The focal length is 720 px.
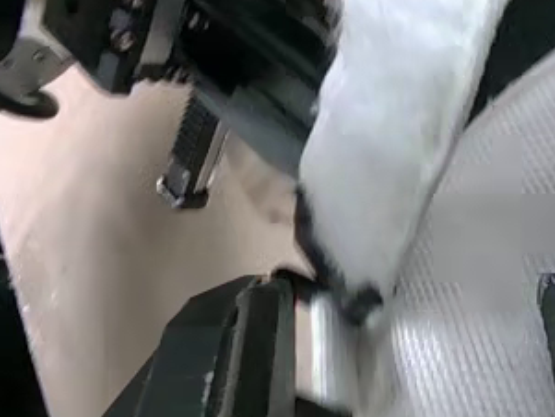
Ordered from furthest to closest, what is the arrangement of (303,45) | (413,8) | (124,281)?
(124,281) → (303,45) → (413,8)

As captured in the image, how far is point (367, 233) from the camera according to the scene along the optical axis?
11.4 cm

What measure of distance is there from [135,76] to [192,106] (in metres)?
0.027

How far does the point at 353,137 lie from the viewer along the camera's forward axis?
111mm

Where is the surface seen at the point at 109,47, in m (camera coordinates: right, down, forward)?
(-0.035, -0.034, 0.159)

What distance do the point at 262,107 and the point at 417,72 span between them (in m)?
0.061

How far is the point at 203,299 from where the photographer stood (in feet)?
0.284

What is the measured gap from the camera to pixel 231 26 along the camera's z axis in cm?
15.4

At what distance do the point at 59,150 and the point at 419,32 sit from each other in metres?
0.298

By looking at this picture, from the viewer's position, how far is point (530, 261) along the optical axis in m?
0.108

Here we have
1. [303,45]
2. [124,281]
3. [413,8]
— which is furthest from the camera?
[124,281]

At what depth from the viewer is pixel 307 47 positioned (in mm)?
144

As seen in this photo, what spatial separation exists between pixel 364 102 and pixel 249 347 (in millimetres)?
46

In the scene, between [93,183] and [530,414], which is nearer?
[530,414]

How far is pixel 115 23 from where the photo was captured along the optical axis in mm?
156

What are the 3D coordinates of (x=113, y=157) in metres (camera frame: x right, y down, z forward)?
(-0.070, -0.022, 0.320)

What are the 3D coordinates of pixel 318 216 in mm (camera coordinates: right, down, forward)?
(7, 2, 126)

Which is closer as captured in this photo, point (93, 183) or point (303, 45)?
point (303, 45)

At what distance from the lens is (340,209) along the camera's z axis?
119mm

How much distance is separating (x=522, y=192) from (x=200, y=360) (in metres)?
0.065

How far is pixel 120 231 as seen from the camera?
0.300 metres
